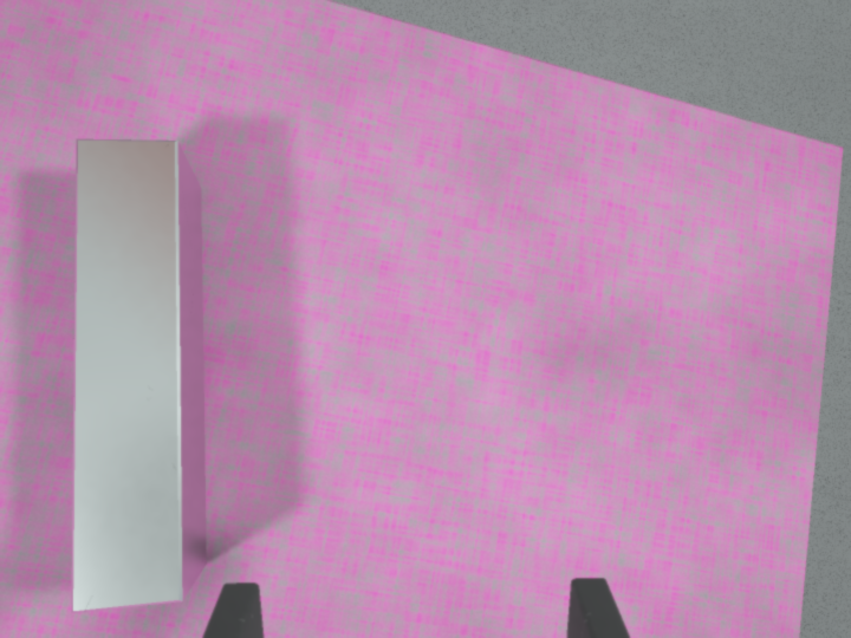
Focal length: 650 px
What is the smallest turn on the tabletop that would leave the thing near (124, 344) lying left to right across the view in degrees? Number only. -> 87
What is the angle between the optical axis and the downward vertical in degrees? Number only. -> 13
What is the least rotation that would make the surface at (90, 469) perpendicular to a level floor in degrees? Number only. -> 90
